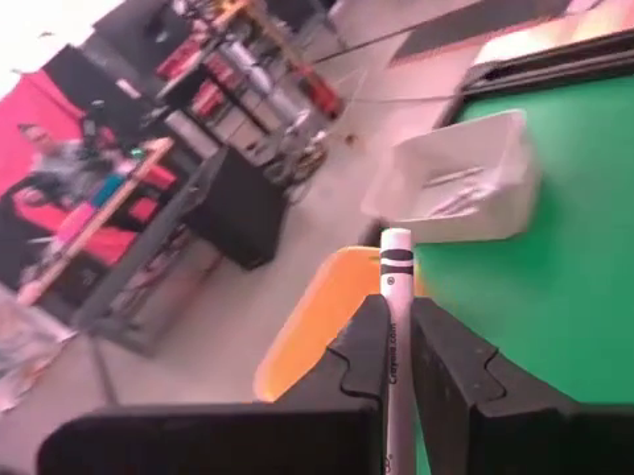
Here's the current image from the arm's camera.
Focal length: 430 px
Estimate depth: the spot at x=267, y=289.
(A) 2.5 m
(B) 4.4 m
(A) 2.5 m
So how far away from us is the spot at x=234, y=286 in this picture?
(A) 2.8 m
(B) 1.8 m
(A) 2.8 m
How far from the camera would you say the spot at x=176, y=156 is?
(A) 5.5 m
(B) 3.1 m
(B) 3.1 m
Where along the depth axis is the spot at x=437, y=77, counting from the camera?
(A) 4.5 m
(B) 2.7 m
(B) 2.7 m
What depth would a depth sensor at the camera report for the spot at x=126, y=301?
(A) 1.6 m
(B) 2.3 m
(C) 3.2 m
(C) 3.2 m
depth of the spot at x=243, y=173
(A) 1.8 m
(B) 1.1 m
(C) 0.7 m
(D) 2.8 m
(D) 2.8 m
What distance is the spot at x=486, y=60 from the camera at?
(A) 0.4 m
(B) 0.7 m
(B) 0.7 m
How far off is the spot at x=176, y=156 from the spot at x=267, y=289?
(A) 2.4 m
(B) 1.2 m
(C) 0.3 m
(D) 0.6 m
(B) 1.2 m
